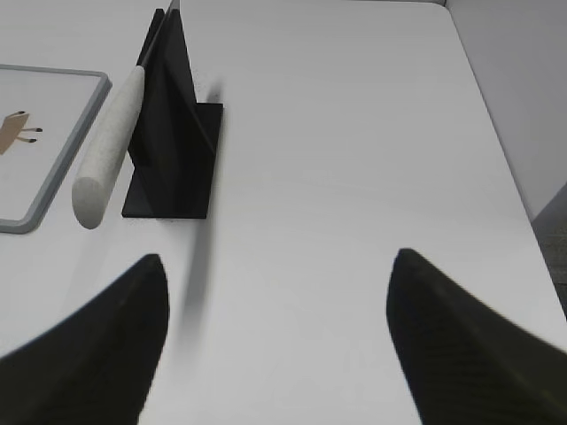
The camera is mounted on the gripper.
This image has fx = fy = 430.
Input: From where the camera is, is the stand at x=173, y=133 the more distant one compared to point x=128, y=104? Answer yes or no.
Output: Yes.
Input: What's the z-distance of point x=359, y=273 from the camera (mm)?
Output: 385
Input: What's the camera's distance to point x=185, y=26 (mm)?
Output: 597
